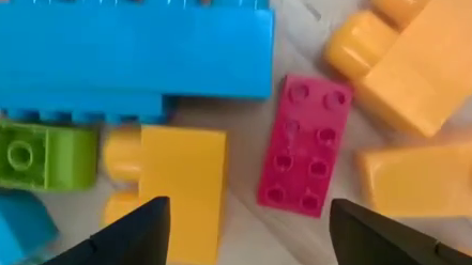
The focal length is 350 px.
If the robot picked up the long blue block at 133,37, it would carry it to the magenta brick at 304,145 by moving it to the right in the frame.
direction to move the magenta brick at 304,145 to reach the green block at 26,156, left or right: left
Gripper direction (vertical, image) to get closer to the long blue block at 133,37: up.
